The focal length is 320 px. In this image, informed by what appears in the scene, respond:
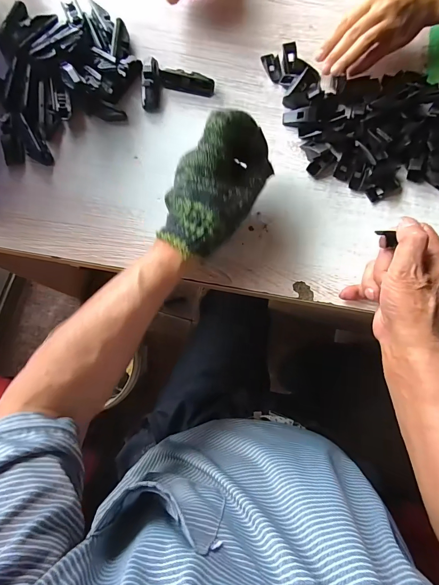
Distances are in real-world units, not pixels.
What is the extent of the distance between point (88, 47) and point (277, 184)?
30.7cm

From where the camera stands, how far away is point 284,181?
402mm

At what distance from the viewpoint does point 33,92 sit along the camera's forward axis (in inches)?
15.97

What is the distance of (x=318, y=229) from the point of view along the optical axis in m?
0.392

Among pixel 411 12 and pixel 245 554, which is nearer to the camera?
pixel 245 554

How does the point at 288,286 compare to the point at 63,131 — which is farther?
the point at 63,131

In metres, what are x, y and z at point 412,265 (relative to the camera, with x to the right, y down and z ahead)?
(0.172, -0.024, 0.286)

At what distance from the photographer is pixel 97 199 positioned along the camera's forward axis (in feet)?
1.325

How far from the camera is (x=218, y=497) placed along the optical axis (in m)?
0.300

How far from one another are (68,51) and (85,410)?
43.5cm

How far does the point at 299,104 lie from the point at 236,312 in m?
0.356

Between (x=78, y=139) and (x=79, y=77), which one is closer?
(x=79, y=77)

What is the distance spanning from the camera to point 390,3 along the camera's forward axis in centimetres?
36.1

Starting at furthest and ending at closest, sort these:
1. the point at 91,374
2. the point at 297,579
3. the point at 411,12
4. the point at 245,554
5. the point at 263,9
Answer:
the point at 263,9, the point at 411,12, the point at 91,374, the point at 245,554, the point at 297,579

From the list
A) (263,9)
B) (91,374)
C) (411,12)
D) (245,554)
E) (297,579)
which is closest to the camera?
(297,579)

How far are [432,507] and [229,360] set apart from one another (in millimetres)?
351

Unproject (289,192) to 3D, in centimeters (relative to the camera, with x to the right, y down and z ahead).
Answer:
(8.7, -12.5, 40.0)

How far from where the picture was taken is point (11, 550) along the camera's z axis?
0.196 m

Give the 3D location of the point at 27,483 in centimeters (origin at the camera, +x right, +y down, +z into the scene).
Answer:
(-14.0, 13.9, 23.4)

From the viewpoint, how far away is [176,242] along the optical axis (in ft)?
1.019

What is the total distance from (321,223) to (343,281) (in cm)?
7.6

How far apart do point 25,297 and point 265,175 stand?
1.080 metres

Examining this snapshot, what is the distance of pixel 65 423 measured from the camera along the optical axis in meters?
0.283
